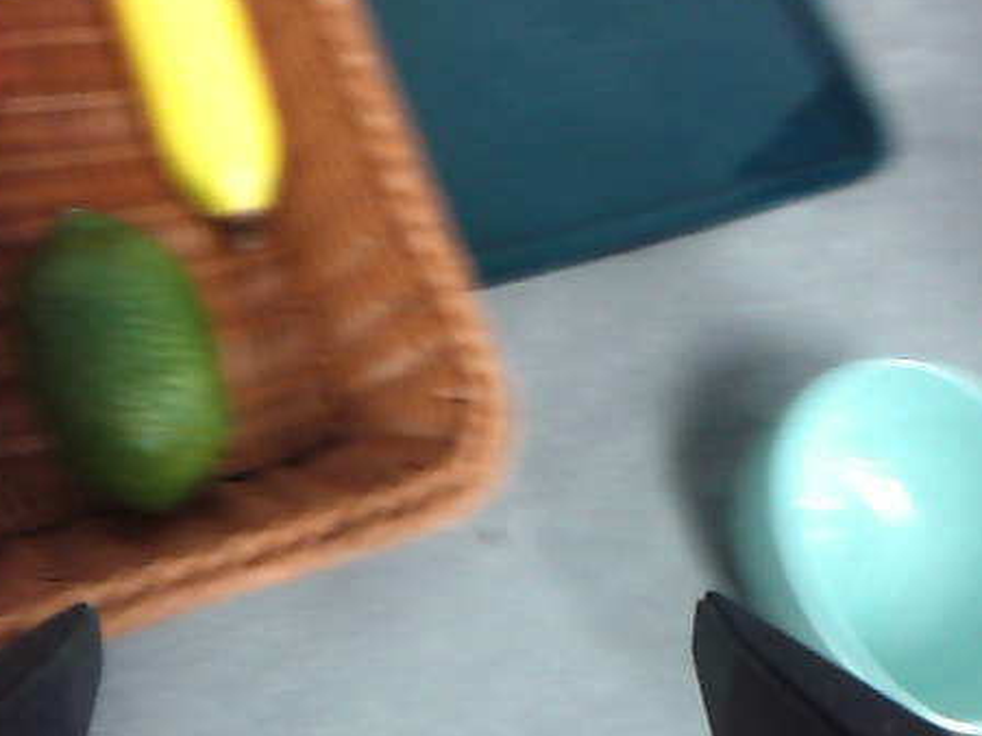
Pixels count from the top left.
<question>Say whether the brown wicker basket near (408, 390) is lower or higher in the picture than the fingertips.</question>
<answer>In the picture, the brown wicker basket near (408, 390) appears higher than the fingertips.</answer>
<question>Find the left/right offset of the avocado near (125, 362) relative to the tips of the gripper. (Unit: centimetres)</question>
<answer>Roughly 7.3 centimetres left for the avocado near (125, 362).</answer>
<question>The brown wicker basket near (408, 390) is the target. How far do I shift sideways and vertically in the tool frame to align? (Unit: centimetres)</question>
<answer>The gripper should go 0.1 centimetres right and 3.6 centimetres down.</answer>
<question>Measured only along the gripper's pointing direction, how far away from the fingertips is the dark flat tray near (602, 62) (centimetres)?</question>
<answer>Close to 32.1 centimetres.</answer>
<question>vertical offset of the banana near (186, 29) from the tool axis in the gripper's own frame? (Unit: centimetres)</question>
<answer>The TCP, moving up or down in the tool frame to center on the banana near (186, 29), needs to go 6.8 centimetres up.</answer>
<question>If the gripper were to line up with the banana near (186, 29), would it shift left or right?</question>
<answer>Pretty sure it's left.</answer>
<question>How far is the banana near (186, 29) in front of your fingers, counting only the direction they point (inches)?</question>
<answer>The banana near (186, 29): 8.6 inches.</answer>
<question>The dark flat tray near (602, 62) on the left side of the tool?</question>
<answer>No.</answer>
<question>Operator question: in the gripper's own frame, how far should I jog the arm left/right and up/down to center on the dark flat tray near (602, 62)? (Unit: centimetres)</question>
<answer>To line the gripper up with the dark flat tray near (602, 62) in its own frame, it should move 8.1 centimetres right and 5.4 centimetres up.</answer>
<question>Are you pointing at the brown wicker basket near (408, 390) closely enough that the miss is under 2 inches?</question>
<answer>Yes.</answer>
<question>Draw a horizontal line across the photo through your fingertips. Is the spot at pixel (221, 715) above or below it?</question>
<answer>The spot at pixel (221, 715) appears below the fingertips in the photo.</answer>
